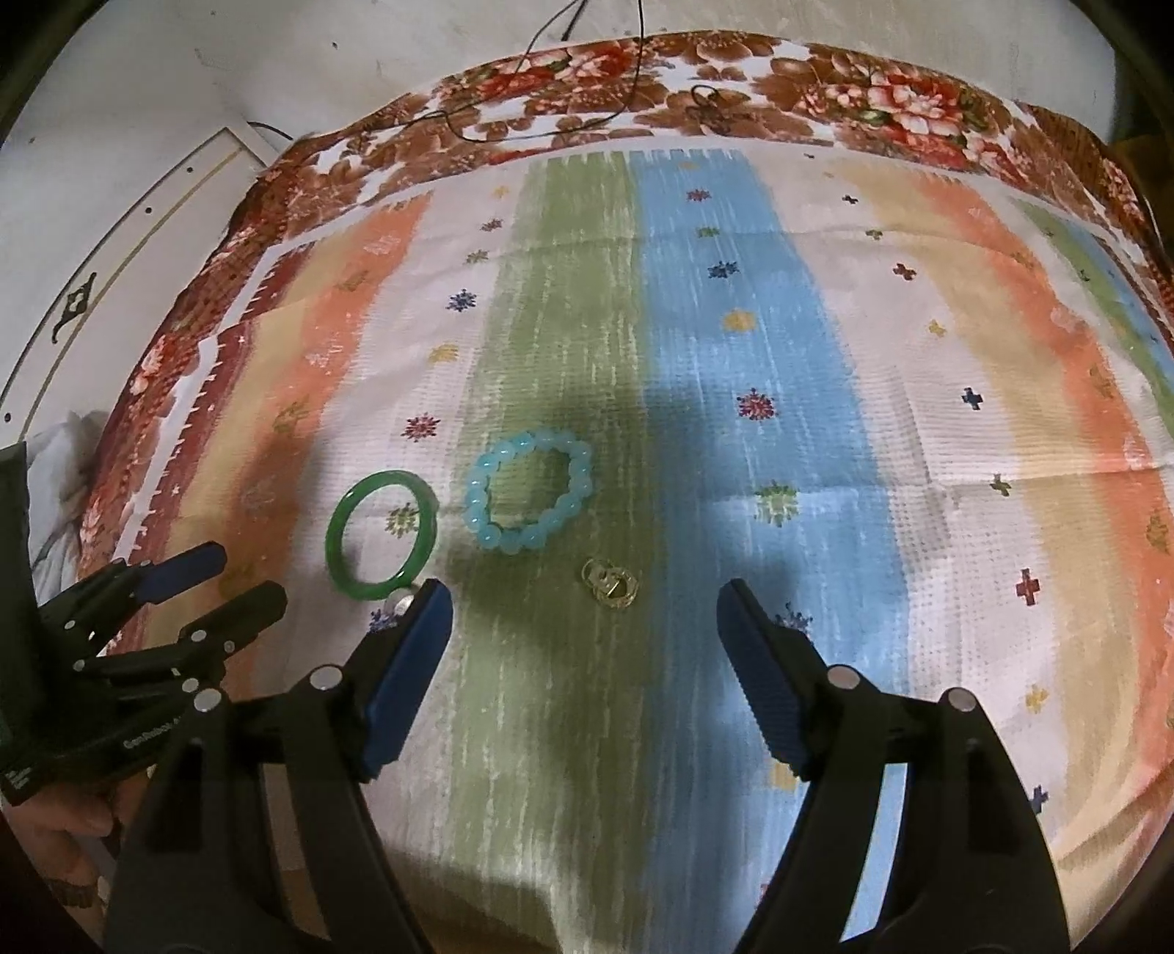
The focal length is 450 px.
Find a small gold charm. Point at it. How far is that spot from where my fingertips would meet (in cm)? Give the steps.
Where the fingertips would meet: at (590, 599), depth ≈ 12.9 cm
Small gold charm: at (613, 584), depth ≈ 19.3 cm
Forward = object depth - fingertip depth = 19.3 - 12.9 = 6.4 cm
Right of the fingertips ≈ 1.1 cm
Down from the fingertips ≈ 1.1 cm
Distance = √(forward² + right² + down²) = √(6.4² + 1.1² + 1.1²) = 6.6 cm
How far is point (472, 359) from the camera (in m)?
0.278
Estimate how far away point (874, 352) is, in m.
0.222
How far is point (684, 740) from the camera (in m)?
0.155
